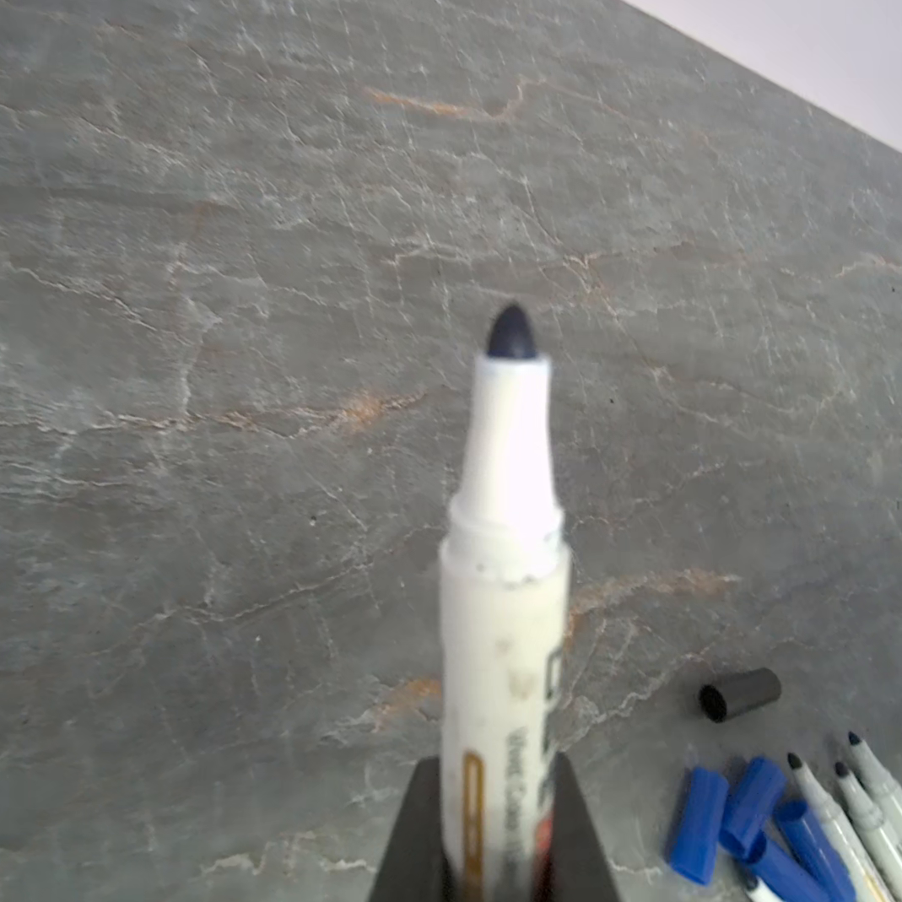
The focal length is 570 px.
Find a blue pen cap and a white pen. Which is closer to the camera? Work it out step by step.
Blue pen cap: at (758, 791), depth ≈ 21.8 cm
White pen: at (505, 552), depth ≈ 5.4 cm
Compare the depths: 5.4 < 21.8
Closer to the camera: white pen
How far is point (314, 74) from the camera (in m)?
0.275
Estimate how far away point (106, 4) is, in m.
0.243
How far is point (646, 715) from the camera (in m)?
0.223
